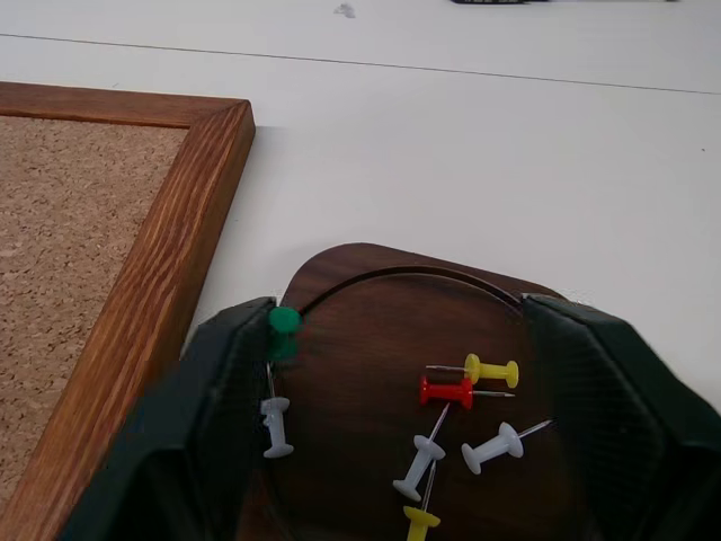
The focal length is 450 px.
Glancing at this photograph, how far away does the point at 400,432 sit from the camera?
110mm

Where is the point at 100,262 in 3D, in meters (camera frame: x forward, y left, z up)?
(0.133, 0.077, 0.003)

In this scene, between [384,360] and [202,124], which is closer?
[384,360]

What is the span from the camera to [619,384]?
6.6cm

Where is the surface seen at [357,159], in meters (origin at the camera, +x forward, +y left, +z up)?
(0.181, -0.001, 0.045)

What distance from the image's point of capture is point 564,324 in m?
0.08

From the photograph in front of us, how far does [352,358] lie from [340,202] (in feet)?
0.22

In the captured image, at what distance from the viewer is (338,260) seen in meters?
0.14

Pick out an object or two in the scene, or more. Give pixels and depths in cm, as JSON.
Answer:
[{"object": "dark green pushpin", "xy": [284, 320], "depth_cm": 10.0}, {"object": "dark brown tray", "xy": [373, 338], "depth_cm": 12.3}]

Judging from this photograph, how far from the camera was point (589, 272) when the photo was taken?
0.15 m

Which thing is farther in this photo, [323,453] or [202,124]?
[202,124]

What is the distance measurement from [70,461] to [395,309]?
3.44 inches

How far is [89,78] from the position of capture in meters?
0.21

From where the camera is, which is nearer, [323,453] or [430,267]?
[323,453]

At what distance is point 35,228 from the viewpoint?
14.0 centimetres

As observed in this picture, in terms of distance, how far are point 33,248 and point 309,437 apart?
0.10 m

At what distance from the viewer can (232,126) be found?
6.59 inches

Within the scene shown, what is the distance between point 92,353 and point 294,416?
5.5 centimetres
